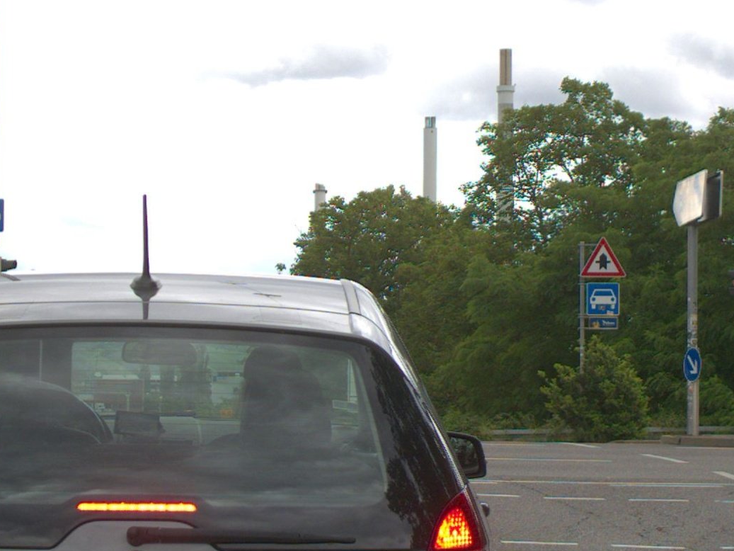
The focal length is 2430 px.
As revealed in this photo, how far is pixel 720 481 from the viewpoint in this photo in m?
22.2

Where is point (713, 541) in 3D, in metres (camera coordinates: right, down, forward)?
(2.32, 1.77, 16.36)

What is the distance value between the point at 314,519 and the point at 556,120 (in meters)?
70.9

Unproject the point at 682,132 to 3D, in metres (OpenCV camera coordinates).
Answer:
(7.91, -3.55, 61.21)

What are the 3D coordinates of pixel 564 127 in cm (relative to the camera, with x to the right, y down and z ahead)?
(596, -446, 7375)

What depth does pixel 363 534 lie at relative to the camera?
5.16 meters

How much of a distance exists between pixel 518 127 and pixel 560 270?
52.7ft

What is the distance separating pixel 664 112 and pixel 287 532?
2785 inches

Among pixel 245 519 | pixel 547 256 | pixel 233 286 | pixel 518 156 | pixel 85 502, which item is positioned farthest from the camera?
pixel 518 156

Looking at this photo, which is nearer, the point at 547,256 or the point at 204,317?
the point at 204,317

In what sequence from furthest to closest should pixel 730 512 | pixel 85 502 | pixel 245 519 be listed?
pixel 730 512 → pixel 245 519 → pixel 85 502

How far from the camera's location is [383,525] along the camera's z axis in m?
5.24

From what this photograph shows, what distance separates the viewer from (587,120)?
7367cm

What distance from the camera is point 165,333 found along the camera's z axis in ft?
17.1

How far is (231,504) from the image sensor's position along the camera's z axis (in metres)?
5.13

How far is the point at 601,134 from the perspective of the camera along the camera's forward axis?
77.3 m

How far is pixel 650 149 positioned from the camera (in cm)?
7189

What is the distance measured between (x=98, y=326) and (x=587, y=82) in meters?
71.4

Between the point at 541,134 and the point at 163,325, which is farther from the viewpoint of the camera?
the point at 541,134

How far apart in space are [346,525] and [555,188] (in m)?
70.6

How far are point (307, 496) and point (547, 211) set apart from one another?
7047 cm

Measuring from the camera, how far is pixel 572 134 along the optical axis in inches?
2934

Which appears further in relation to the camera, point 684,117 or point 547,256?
point 547,256
